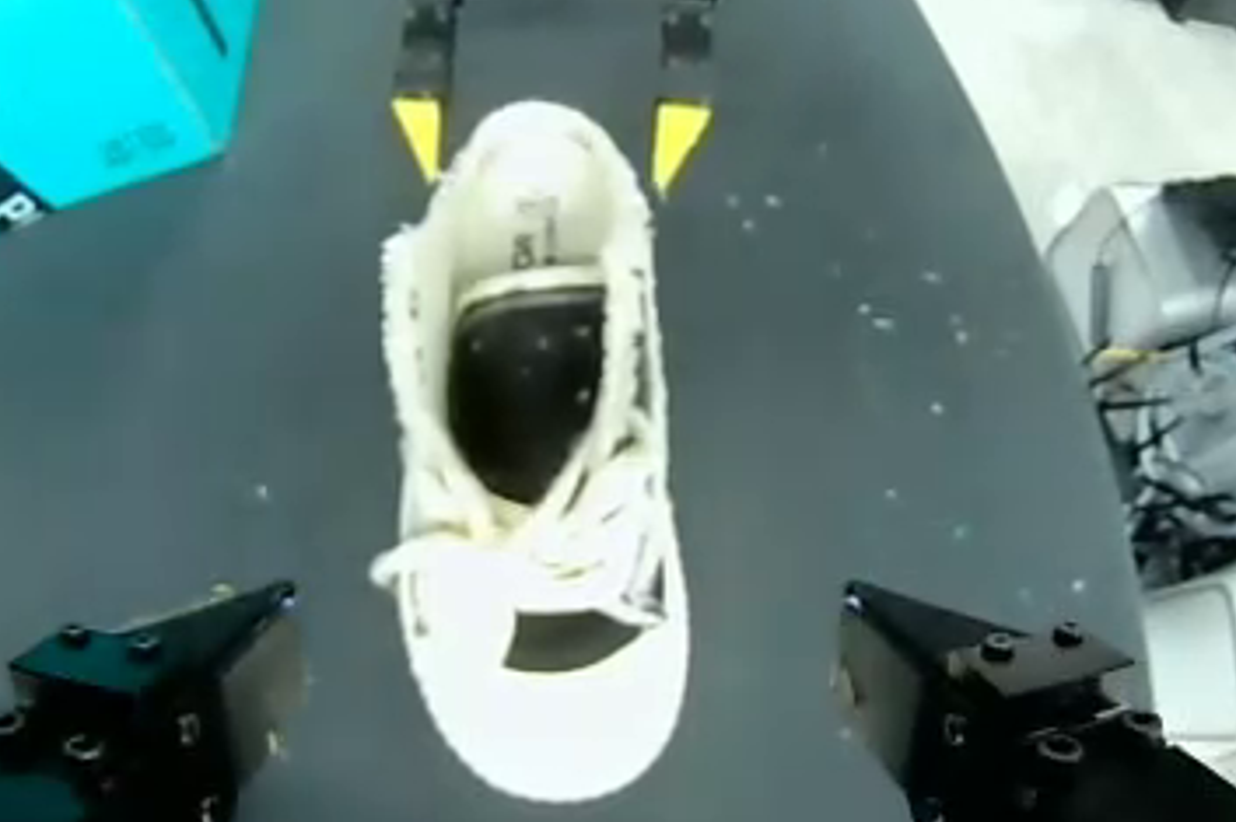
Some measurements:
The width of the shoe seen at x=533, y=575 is 72 mm.
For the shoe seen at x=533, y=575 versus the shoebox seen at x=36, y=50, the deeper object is the shoebox.
